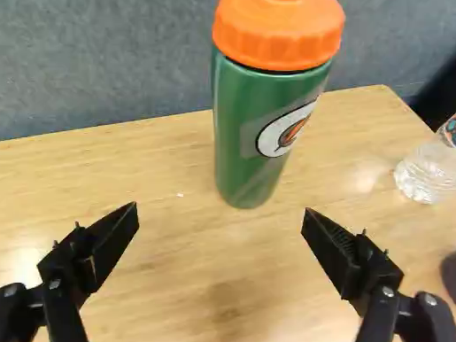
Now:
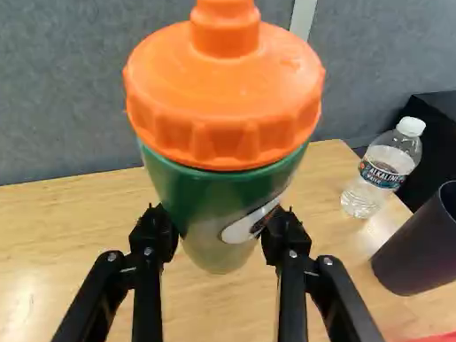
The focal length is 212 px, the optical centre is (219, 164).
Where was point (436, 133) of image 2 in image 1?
out of view
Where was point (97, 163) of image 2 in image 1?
[40, 122]
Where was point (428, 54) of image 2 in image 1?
out of view
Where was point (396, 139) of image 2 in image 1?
out of view
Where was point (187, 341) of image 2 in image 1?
out of view
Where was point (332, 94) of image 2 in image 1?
[391, 11]
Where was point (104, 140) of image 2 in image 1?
[38, 86]
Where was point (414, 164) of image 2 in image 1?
out of view
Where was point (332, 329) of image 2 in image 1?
on the gripper
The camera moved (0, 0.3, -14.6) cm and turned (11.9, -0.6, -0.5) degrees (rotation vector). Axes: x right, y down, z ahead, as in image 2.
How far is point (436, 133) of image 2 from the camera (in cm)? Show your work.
In image 1: out of view, so can't triangulate
Depth by eye ≈ 47.8 cm
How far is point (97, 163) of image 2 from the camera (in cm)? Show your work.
In image 1: (40, 122)
Lens distortion: small
Corrected for the turn = (40, 122) rotated by (-11.9, 0.6, 0.5) degrees = (47, 165)
Shift in x = 47 − 97 = -50 px
Pixels from centre = 47 − 219 = -172 px
Depth = (focal length × move right − pixels from centre × move ahead) ÷ shift = (212 × 0 − (-172) × (-14.6)) ÷ (-50) = (0 − 2511.2) ÷ (-50) = -2511.2 ÷ (-50) = 50.2 cm
